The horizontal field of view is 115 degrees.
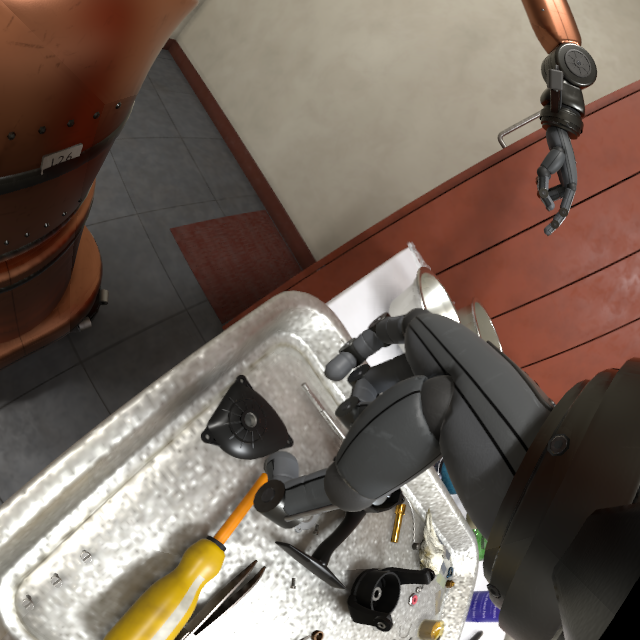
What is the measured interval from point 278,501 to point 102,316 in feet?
3.006

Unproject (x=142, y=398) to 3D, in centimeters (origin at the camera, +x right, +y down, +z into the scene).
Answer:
(-7.6, 3.3, 11.9)

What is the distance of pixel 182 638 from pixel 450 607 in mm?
312

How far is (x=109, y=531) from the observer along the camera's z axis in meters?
0.100

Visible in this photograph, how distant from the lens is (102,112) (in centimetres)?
19.5

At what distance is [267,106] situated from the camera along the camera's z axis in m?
1.298

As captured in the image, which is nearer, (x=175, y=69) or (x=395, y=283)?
(x=395, y=283)

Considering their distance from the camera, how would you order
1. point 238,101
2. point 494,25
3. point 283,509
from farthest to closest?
point 238,101
point 494,25
point 283,509

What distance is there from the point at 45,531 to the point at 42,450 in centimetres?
74.7

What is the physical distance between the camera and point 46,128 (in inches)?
5.92

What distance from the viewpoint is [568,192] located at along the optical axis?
303 millimetres

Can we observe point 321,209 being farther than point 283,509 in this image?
Yes

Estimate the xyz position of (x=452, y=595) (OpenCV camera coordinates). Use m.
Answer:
(0.154, 0.320, 0.249)

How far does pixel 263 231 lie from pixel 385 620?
4.809ft

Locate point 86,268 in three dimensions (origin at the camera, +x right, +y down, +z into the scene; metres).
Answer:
(-0.500, -0.110, 0.550)

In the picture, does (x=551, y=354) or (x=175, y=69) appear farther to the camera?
(x=175, y=69)

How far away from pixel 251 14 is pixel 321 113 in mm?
793

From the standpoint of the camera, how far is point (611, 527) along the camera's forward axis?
14 mm

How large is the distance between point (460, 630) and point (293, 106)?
170.5cm

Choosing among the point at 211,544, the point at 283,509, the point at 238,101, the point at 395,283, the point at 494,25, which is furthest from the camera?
the point at 238,101

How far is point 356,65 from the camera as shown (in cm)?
103.5

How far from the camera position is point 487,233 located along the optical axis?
21.32 inches

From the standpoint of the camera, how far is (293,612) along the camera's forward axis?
141 mm
